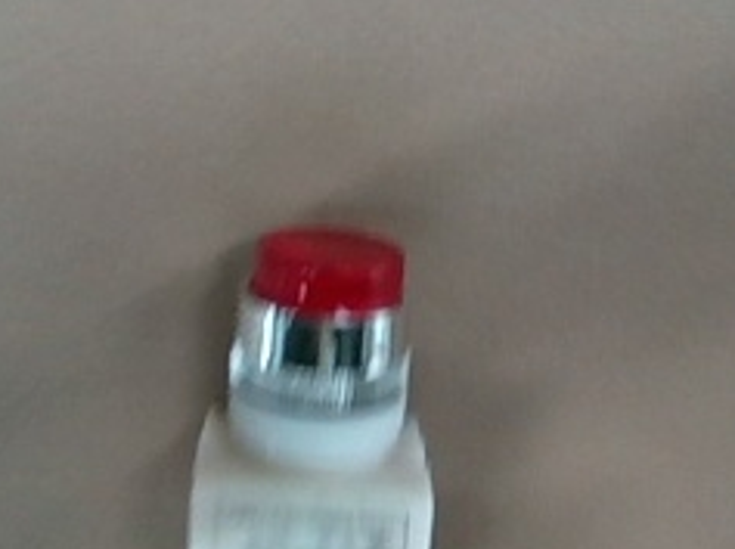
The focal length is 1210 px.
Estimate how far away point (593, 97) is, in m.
0.194
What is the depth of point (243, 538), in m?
0.179
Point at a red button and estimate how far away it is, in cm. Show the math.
Position in the image: (317, 271)
Opposite edges: (255, 271), (401, 271)
Span in pixels = 401 - 255 = 146 px
True span ≈ 2.2 cm
Distance = focal length × true span / span in pixels = 1210 × 2.2 / 146 = 18.2 cm
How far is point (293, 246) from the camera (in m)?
0.184
